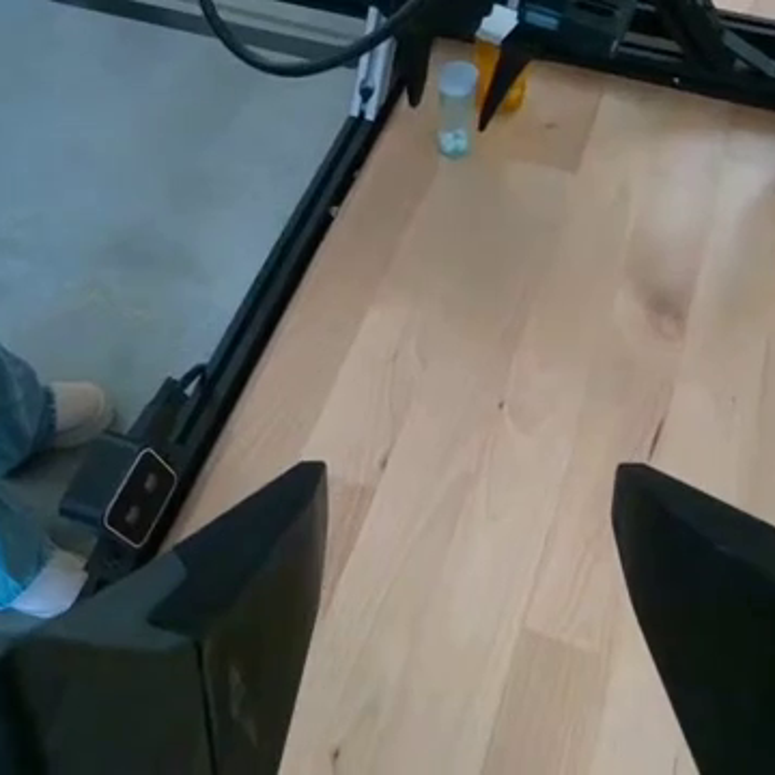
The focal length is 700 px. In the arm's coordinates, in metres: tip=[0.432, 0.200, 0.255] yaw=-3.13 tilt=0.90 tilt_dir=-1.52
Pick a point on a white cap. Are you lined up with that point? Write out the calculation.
White cap: at (457, 74)
Where the gripper would land, going straight down: (452, 700)
Offset right in the image ≈ 0.013 m
Offset up in the image ≈ 0.356 m
Image right, in the arm's axes = (cos(yaw), sin(yaw)) = (cos(-3.13), sin(-3.13)) = (-1.000, -0.012)
Image up, in the arm's axes = (-sin(yaw), cos(yaw)) = (0.012, -1.000)
Move = offset right · image right + offset up · image up = 0.013 · (-1.000, -0.012) + 0.356 · (0.012, -1.000) = (-0.009, -0.356) m
Goal = tip + move = (0.432, 0.200) + (-0.009, -0.356) = (0.423, -0.156) m
Length of the move = √((-0.009)² + (-0.356)²) = 0.356 m
Lined up (within 0.02 m)? 0.356 ≥ 0.02, so no
